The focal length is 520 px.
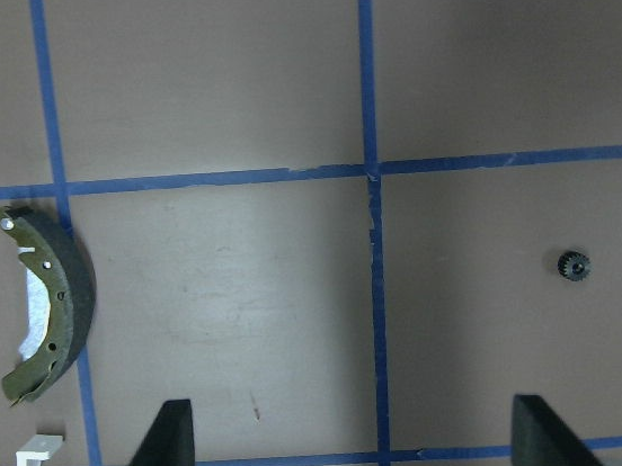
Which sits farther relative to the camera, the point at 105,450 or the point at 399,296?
the point at 105,450

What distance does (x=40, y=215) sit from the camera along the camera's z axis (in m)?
0.40

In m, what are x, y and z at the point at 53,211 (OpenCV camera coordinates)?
(-0.200, -0.017, 0.405)

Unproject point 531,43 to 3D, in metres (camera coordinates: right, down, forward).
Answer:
(0.161, -0.139, 0.379)

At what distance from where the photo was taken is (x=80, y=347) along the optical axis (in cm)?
41.8

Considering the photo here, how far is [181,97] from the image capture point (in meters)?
0.39

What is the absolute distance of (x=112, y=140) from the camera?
39.4cm

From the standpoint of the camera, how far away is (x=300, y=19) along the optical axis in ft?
1.24

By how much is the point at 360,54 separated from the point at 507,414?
31.2cm

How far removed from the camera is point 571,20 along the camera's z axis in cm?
37.5

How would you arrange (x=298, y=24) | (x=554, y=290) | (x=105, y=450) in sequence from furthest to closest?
(x=105, y=450)
(x=554, y=290)
(x=298, y=24)

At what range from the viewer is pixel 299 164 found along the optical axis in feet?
1.30

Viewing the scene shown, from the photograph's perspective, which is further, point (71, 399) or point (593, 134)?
point (71, 399)

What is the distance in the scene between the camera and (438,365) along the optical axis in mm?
426

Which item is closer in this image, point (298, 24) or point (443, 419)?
point (298, 24)

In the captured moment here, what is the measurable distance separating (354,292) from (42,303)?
0.797 feet

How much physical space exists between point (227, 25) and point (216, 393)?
0.29 meters

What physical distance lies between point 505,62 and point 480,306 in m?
0.19

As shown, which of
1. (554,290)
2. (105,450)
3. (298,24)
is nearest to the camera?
(298,24)

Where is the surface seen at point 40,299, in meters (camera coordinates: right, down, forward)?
(-0.210, 0.052, 0.405)

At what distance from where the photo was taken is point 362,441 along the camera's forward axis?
17.28 inches

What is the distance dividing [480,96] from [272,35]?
0.16 metres

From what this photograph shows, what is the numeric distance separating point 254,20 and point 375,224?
0.18 metres
